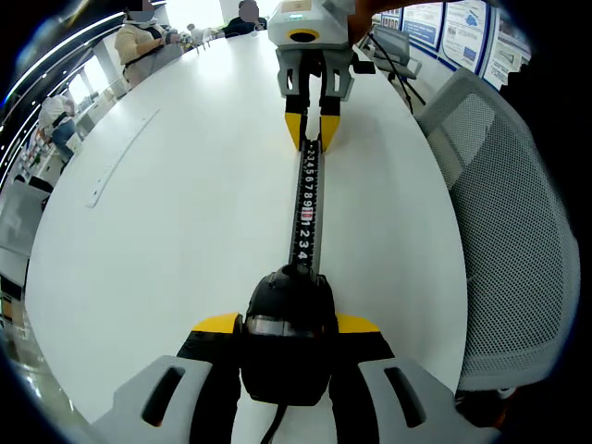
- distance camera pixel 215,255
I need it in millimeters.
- 184 mm
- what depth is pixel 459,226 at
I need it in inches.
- 8 in
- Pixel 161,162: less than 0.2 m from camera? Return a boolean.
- false
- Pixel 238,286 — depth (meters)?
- 0.17 m
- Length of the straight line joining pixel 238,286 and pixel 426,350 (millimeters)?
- 198 mm
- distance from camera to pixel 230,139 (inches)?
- 10 in
